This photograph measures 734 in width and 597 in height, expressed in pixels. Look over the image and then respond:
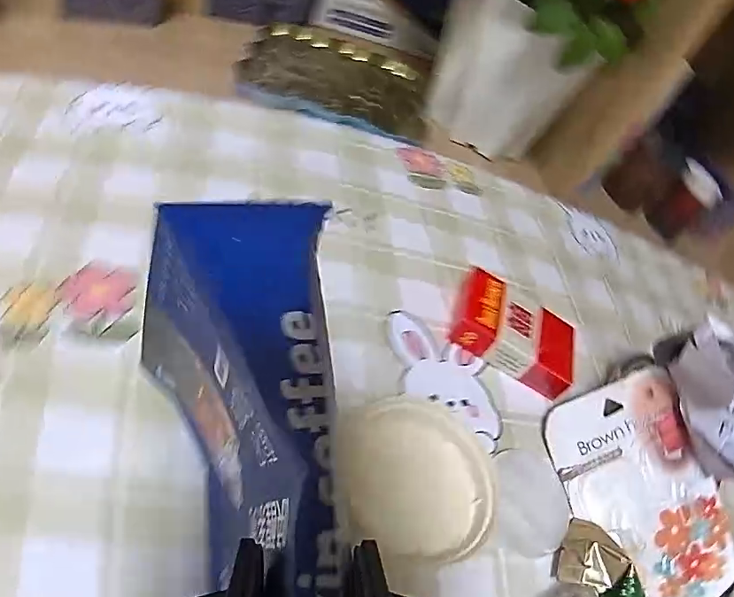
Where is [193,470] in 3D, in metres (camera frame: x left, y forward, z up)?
(0.078, 0.229, -0.077)

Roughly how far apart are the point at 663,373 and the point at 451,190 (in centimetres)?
23.1

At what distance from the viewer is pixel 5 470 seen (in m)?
0.192

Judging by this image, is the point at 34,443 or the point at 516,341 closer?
the point at 34,443

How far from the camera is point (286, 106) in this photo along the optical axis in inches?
19.27

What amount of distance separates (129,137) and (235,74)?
0.638ft

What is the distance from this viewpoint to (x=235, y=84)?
50.3 centimetres

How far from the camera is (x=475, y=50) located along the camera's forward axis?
51.3 centimetres

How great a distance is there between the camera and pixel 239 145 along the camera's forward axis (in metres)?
0.394

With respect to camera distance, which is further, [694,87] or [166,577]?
[694,87]

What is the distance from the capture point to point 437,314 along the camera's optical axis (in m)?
0.360

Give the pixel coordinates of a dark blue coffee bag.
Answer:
[255, 392]

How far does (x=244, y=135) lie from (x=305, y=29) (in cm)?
31.8

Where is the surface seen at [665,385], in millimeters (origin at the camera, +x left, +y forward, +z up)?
(-205, 330, -49)

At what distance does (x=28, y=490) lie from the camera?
192 millimetres

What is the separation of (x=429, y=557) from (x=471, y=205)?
1.004 feet

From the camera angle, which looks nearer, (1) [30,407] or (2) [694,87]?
(1) [30,407]

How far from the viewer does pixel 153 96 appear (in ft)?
1.312

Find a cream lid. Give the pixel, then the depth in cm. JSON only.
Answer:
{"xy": [422, 481], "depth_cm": 27.5}
